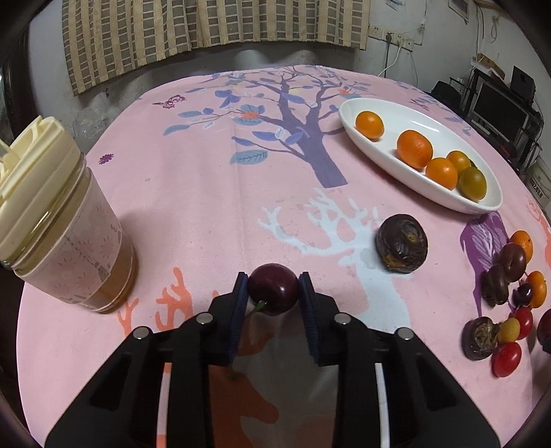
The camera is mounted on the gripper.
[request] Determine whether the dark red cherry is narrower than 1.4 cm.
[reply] no
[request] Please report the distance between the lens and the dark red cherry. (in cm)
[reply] 10.5 cm
